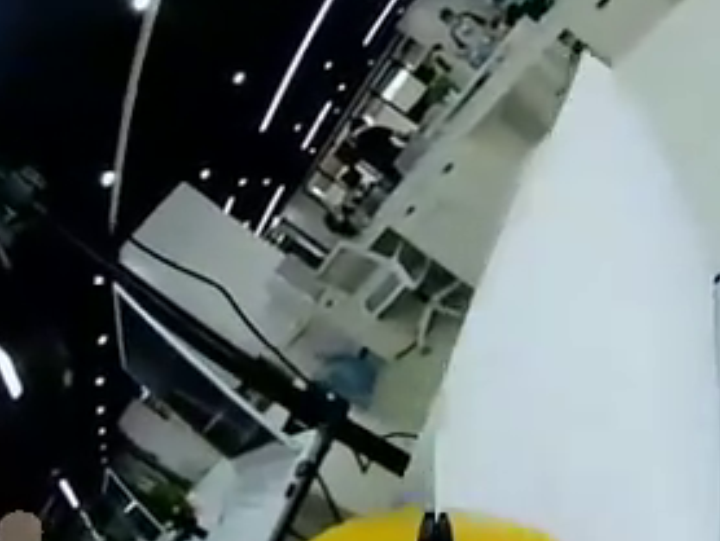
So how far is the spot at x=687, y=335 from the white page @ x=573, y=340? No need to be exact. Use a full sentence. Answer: distance from the spot at x=687, y=335 to the white page @ x=573, y=340 is roughly 16 cm
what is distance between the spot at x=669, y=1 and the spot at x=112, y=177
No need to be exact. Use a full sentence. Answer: Measured point to point, the spot at x=669, y=1 and the spot at x=112, y=177 are 381 cm apart.
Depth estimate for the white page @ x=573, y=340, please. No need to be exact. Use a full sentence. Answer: The distance between the camera and the white page @ x=573, y=340 comes out to 47 cm.
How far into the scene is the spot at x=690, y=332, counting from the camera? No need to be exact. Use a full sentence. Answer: The estimated depth of the spot at x=690, y=332 from the camera is 31 cm.
